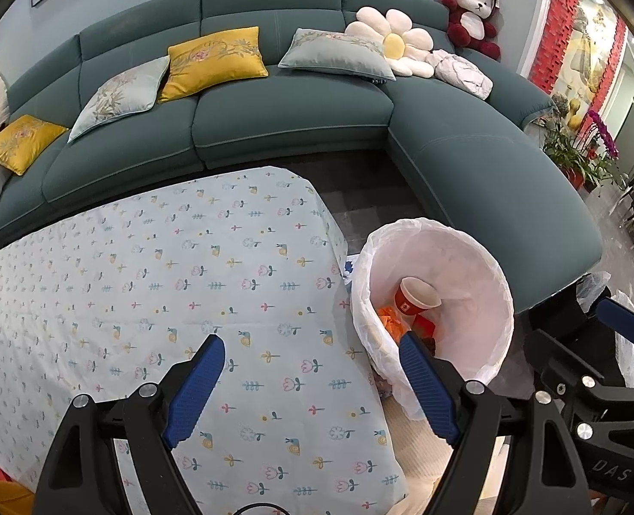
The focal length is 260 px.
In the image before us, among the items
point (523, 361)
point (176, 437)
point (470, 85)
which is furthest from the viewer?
point (470, 85)

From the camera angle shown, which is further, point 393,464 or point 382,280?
point 382,280

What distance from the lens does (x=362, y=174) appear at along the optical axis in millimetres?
1146

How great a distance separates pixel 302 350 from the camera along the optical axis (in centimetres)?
29.4

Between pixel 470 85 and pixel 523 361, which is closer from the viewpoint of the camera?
pixel 523 361

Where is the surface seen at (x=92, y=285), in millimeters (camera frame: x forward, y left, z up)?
(314, 366, -44)

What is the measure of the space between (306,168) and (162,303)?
95.8 centimetres

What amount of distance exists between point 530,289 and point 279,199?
58.2 centimetres

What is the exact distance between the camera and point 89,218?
39.1 cm

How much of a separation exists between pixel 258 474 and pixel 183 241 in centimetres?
33.8

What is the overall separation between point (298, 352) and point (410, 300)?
26.0 centimetres

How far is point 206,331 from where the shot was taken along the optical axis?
11.71 inches

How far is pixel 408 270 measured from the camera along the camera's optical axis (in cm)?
45.7

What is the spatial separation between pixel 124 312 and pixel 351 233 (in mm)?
790

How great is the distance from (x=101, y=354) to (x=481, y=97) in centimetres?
167.1

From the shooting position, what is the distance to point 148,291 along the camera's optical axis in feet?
1.052

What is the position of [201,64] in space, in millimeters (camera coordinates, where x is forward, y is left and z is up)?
(730, 428, 735)

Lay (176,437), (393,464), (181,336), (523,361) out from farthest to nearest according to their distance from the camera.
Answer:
(523,361) → (181,336) → (393,464) → (176,437)

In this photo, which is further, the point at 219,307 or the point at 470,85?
the point at 470,85

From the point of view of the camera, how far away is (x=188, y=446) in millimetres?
216

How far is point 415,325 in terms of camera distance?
49.6 cm

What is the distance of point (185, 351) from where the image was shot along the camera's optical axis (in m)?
0.281

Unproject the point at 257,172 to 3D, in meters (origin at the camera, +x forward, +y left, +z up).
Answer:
(0.463, 0.109, 0.157)
